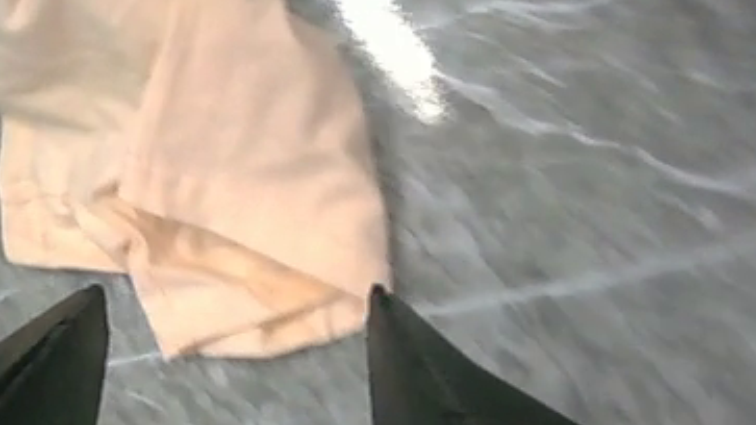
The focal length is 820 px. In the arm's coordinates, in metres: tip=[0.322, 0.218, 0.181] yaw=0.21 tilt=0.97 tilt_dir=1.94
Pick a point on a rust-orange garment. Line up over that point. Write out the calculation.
Rust-orange garment: at (188, 144)
Where the gripper would land: (348, 291)
Gap right in the picture ≈ -0.051 m
Gap up in the picture ≈ 0.052 m
Picture right, in the arm's axes = (cos(yaw), sin(yaw)) = (cos(0.21), sin(0.21)) = (0.978, 0.208)
Picture up, in the arm's axes = (-sin(yaw), cos(yaw)) = (-0.208, 0.978)
Move = gap right * picture right + gap up * picture up = -0.051 * (0.978, 0.208) + 0.052 * (-0.208, 0.978) = (-0.061, 0.040) m
New position = tip + move = (0.322, 0.218) + (-0.061, 0.040) = (0.261, 0.258) m
Length of the move = sqrt((-0.061)^2 + 0.040^2) = 0.073 m
Lined up before moving (within 0.02 m)? 0.073 >= 0.02, so no
